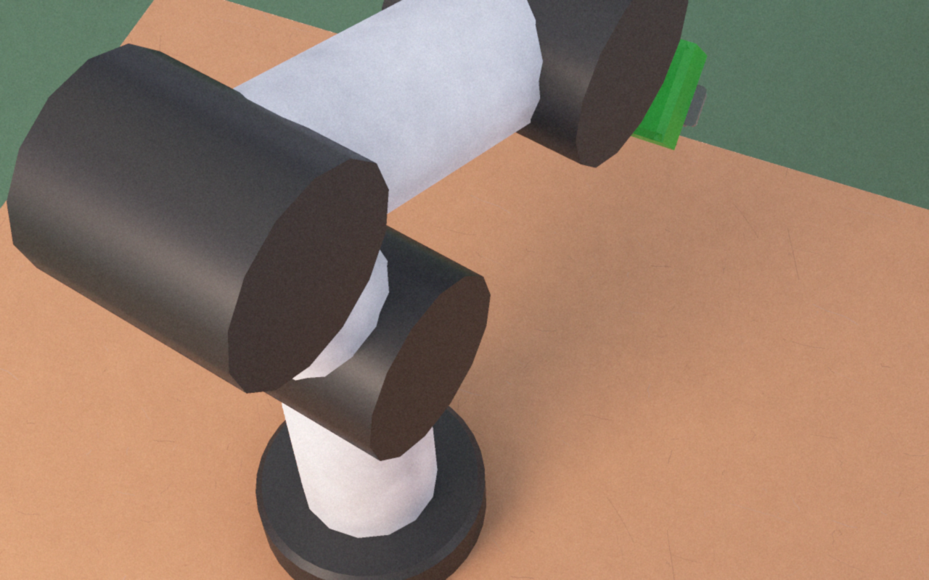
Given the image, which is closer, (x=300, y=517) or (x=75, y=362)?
(x=300, y=517)

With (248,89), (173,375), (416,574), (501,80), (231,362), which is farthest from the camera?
(173,375)

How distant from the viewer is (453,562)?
0.91m

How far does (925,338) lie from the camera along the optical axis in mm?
1003

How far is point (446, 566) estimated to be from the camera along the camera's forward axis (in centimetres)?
90.7

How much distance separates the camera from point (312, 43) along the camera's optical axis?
116.3cm

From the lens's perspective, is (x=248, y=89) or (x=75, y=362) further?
(x=75, y=362)

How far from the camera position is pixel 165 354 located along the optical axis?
3.336 ft

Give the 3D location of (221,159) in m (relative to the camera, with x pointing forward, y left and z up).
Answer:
(0.587, 0.087, 0.047)

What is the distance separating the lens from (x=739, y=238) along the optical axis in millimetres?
1051

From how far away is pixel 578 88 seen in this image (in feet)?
2.32

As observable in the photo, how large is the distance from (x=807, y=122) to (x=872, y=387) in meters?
0.98

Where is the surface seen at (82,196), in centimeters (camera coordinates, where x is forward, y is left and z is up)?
(59.7, 14.0, 3.4)

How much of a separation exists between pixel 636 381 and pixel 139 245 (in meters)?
0.47

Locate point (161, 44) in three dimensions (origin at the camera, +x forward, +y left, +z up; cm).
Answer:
(116.8, 21.7, 17.6)

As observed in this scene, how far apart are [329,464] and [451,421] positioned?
121mm

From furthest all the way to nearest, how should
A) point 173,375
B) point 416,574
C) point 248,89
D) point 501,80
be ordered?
point 173,375 → point 416,574 → point 501,80 → point 248,89

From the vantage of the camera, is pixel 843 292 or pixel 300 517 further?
pixel 843 292

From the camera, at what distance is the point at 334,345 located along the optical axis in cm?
71.0

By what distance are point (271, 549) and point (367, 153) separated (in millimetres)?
360

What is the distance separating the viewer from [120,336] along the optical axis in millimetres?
1026

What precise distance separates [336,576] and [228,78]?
0.41 meters

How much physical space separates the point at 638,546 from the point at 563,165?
282 millimetres
